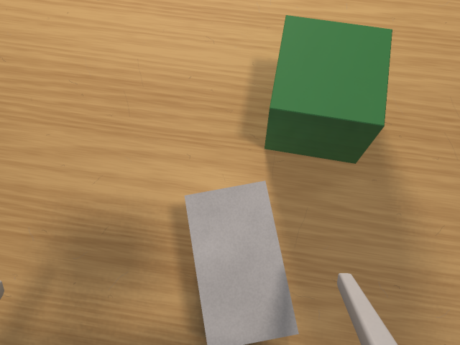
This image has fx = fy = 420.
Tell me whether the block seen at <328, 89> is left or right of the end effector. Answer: Going by the photo, right.
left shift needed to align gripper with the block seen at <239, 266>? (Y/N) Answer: N
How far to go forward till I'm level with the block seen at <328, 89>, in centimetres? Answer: That'd be 8.2 cm.
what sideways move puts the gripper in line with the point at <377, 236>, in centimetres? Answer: 9.1 cm to the right, approximately.
